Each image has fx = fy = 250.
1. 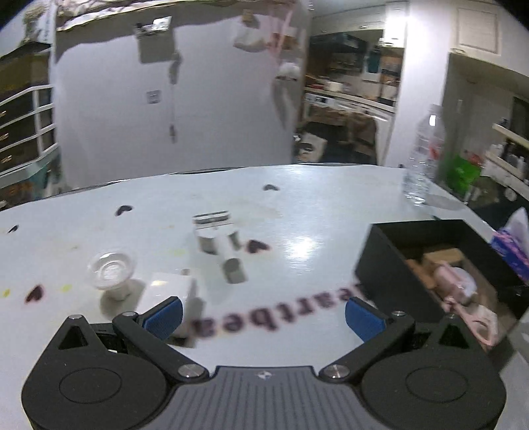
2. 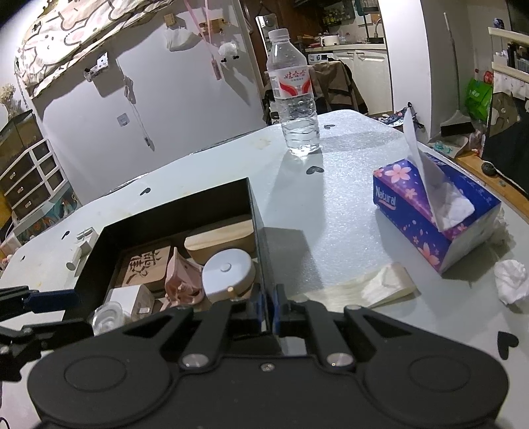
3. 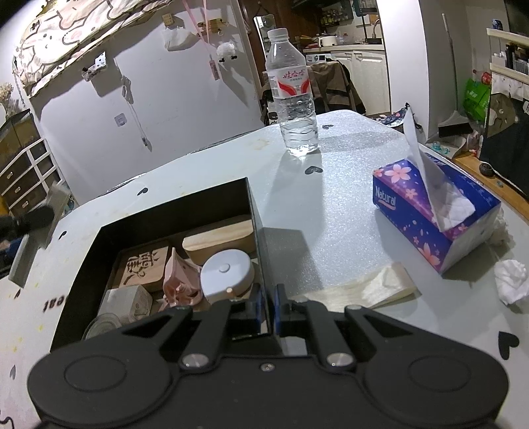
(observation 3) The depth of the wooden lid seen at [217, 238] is 25 cm.
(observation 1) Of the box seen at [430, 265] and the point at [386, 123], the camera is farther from the point at [386, 123].
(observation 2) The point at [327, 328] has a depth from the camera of 7 cm.
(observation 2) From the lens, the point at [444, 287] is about 17 cm away.
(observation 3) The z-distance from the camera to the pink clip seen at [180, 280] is 22 cm.
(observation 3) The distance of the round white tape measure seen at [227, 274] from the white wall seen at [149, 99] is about 108 cm.
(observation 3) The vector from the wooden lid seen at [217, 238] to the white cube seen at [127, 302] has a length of 12 cm.
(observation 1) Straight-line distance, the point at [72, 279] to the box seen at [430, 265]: 44 cm.
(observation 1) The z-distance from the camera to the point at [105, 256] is 21 cm.
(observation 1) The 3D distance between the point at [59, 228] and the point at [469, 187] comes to 212 cm.
